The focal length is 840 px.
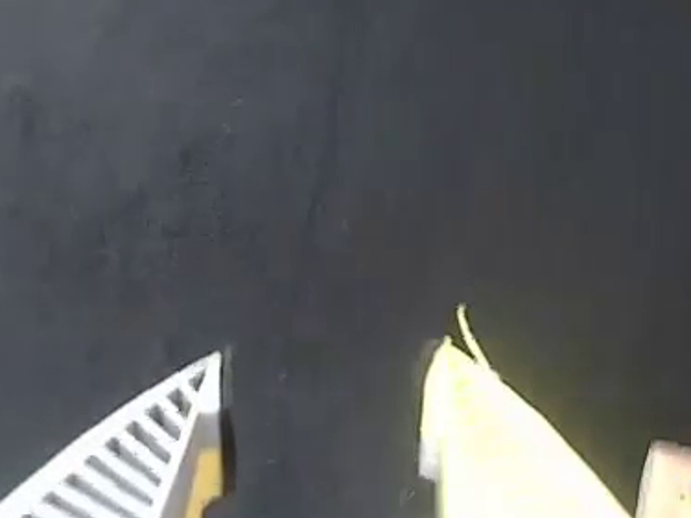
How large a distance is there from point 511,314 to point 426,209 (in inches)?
1.81

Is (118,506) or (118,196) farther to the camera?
(118,196)

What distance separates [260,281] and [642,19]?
0.17 metres

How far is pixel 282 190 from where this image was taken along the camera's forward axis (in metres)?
0.30

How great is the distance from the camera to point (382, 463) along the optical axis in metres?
0.27

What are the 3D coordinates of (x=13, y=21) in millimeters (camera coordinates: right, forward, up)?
(-129, 317, 93)

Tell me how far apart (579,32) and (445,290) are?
0.369ft

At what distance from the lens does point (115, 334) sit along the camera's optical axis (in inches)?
11.00

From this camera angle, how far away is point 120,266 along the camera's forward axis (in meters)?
0.29

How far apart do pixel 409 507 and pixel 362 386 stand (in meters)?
0.04

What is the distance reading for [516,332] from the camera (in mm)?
283

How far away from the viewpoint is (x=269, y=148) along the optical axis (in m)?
0.30

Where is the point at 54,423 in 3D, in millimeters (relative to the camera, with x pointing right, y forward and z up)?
(-95, 269, -54)

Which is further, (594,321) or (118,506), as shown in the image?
(594,321)

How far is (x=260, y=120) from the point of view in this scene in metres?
0.30

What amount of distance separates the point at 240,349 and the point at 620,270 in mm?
129

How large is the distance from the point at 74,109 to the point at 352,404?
149 millimetres

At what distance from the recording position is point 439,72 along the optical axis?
12.29 inches

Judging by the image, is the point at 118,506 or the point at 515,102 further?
the point at 515,102

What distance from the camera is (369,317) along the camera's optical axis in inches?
11.15

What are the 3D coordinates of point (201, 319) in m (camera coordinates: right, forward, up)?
(-0.049, 0.282, -0.021)
